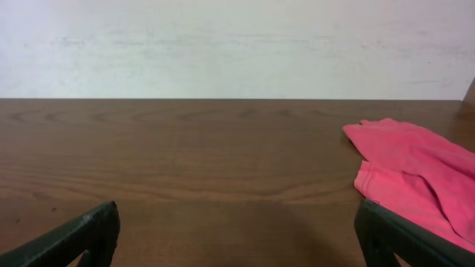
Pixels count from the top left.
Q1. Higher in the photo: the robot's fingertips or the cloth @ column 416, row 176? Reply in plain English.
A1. In the photo, the cloth @ column 416, row 176 appears higher than the robot's fingertips.

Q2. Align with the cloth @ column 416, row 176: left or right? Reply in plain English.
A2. Relative to my fingers, the cloth is on my right.

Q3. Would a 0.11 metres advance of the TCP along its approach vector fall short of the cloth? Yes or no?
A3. Yes

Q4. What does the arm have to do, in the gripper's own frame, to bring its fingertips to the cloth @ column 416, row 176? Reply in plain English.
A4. The hand-frame displacement from the fingertips to the cloth @ column 416, row 176 is 0.254 metres to the right, 0.125 metres down and 0.209 metres forward.

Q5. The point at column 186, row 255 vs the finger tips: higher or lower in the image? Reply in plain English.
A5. In the image, the point at column 186, row 255 appears lower than the finger tips.

